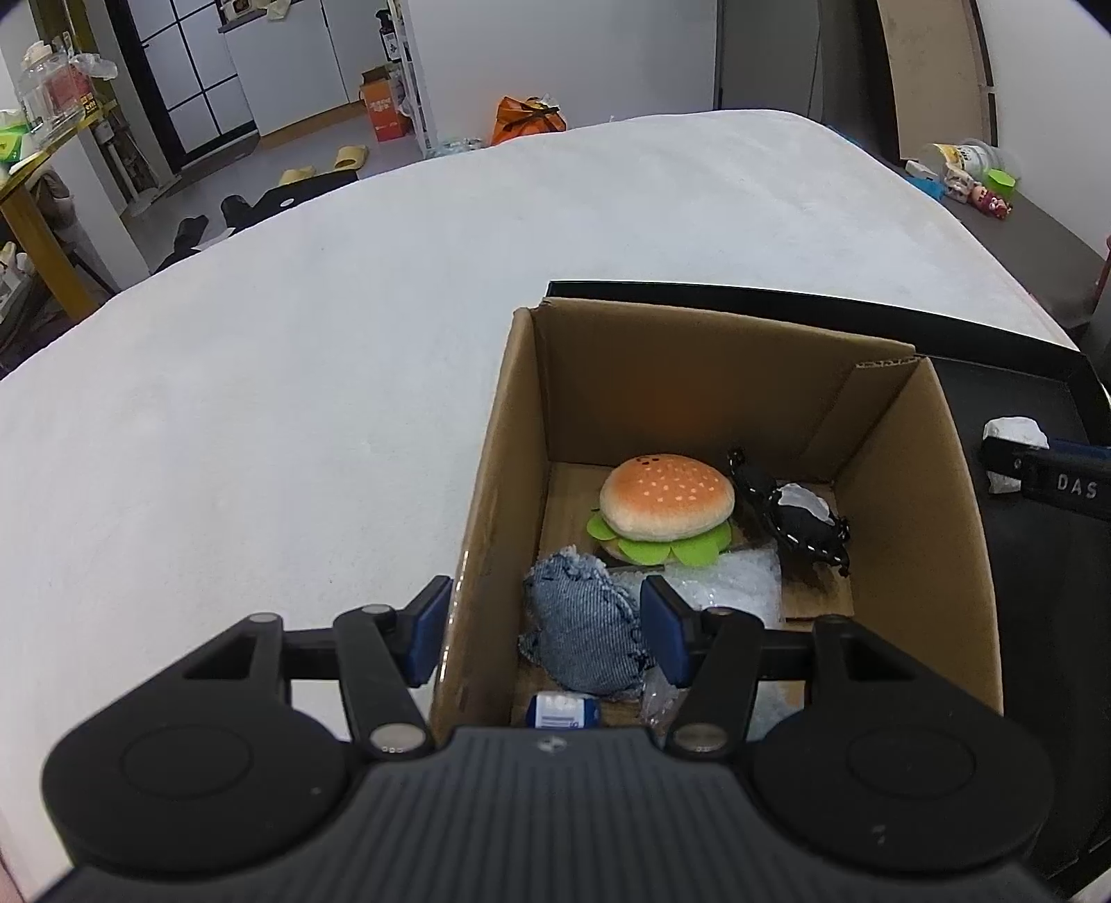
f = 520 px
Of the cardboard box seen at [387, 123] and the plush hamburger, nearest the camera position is the plush hamburger.
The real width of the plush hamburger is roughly 2 in.
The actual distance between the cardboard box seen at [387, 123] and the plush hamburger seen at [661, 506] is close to 77 in.
